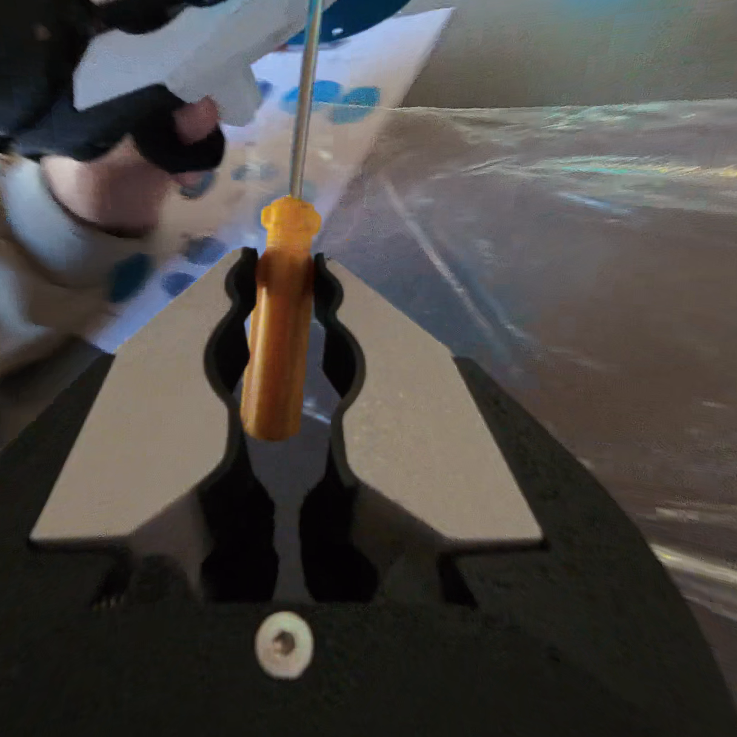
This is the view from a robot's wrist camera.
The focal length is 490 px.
Report the depth value at the spot at (730, 322). Round it.
=> Approx. 0.16 meters.
Tell me the distance from the viewpoint to the spot at (723, 333). Round it.
=> Approx. 0.16 meters.
Which object has the greater depth, the spot at (216, 504) or the spot at (215, 565)?
=> The spot at (215, 565).
What distance is the spot at (130, 524) from the camera at? Round it.
=> Approx. 0.06 meters.
Could you check which is nearer to the camera, the spot at (142, 520) or the spot at (223, 321)?
=> The spot at (142, 520).
